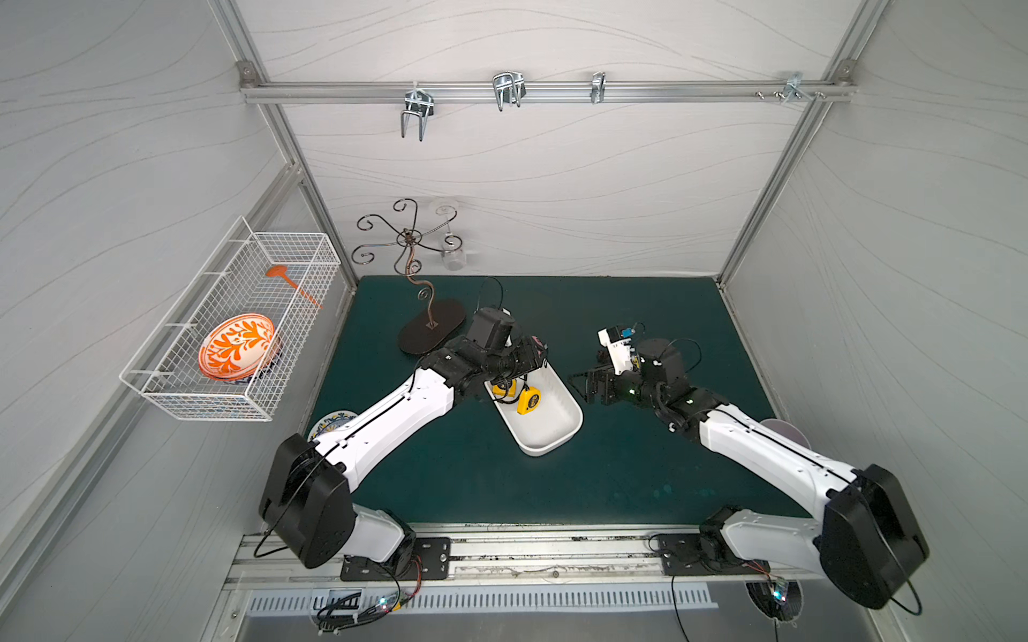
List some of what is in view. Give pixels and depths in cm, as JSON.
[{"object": "aluminium top rail", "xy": [254, 90], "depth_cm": 78.0}, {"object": "copper wire stand", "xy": [446, 316], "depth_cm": 108.8}, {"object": "glass cup", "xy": [453, 257], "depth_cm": 102.7}, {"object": "metal bracket", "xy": [792, 89], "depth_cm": 78.5}, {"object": "white wire basket", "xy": [234, 341], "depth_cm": 64.7}, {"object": "orange patterned plate", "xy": [239, 346], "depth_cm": 65.1}]
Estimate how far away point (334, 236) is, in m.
1.102
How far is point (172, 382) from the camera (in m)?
0.589
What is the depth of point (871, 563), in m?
0.408
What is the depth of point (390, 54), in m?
0.790
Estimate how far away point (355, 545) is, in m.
0.522
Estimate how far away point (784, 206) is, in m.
1.016
